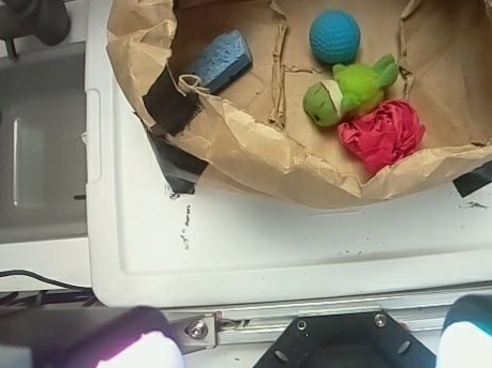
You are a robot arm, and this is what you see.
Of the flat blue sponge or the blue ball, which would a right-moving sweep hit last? the blue ball
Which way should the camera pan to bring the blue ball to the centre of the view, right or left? right
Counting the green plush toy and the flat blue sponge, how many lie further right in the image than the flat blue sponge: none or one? one
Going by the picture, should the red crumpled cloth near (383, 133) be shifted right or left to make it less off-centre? left
